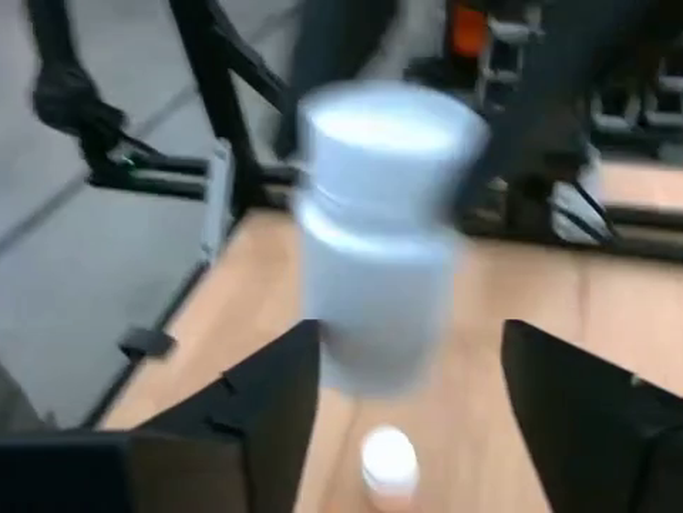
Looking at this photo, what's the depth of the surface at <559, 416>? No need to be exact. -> 0.08 m
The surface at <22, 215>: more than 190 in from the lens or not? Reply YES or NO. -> NO
